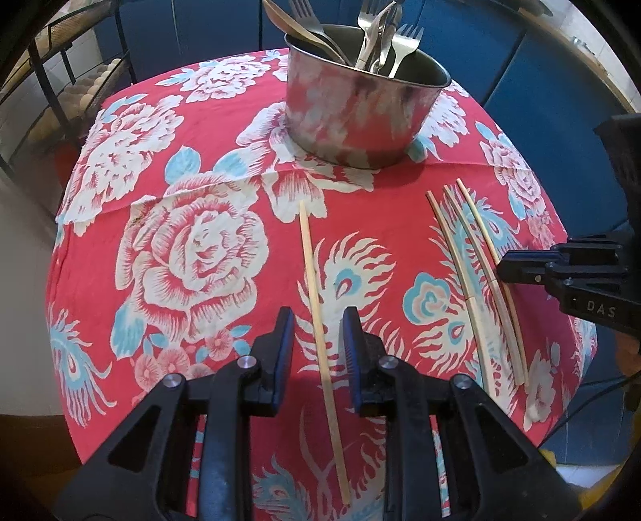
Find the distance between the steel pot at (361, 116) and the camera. about 132mm
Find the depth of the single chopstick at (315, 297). about 134mm
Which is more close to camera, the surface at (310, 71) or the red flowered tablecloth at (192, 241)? the surface at (310, 71)
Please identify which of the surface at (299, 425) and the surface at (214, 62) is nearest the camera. the surface at (299, 425)
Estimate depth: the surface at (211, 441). about 43mm
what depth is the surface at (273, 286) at about 135mm
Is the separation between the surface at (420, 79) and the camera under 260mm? yes
